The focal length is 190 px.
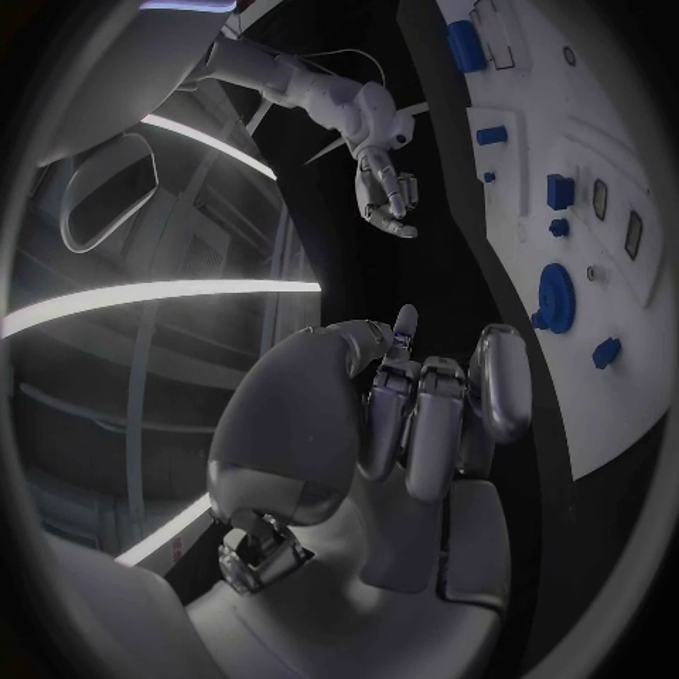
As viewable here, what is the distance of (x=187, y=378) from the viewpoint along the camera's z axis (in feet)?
5.841

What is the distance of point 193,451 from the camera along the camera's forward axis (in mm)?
1799

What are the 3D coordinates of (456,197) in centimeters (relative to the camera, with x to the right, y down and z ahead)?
(33.7, -33.8, 45.4)

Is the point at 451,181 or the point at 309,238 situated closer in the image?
the point at 451,181

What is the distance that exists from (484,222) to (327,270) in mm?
1512

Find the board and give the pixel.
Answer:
(623, 170)

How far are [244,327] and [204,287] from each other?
1366 millimetres

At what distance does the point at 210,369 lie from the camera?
2052 millimetres

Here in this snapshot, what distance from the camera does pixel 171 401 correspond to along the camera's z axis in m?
1.663

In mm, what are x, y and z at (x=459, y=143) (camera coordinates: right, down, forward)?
(258, -348, 295)

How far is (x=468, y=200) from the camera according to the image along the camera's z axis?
0.359 metres

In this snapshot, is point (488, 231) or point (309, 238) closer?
point (488, 231)

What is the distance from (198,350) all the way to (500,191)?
8.941 ft

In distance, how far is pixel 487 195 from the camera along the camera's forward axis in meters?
0.249

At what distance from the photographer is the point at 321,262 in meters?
1.718

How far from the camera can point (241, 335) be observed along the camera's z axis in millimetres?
2573

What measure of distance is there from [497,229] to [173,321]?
2.691 metres

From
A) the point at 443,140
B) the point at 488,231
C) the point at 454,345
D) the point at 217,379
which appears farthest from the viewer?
the point at 217,379
